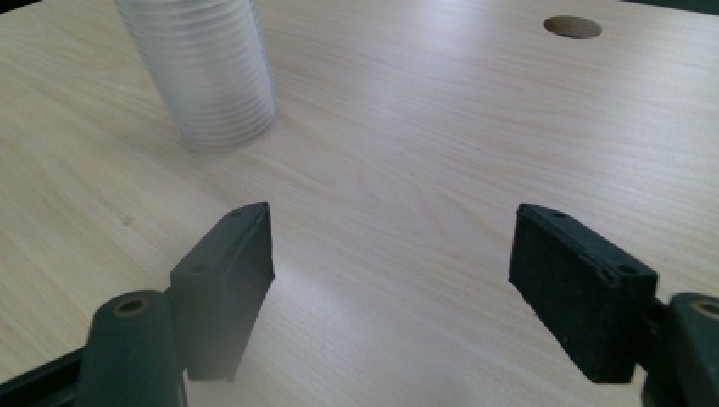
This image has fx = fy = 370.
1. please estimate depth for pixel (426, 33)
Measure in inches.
approximately 13.3 inches
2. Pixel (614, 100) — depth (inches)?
approximately 10.1 inches
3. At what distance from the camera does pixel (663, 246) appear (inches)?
approximately 6.9 inches
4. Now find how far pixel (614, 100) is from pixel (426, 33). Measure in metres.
approximately 0.166 metres
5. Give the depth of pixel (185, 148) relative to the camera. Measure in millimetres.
approximately 242 millimetres
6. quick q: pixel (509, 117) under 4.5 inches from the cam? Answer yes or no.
no
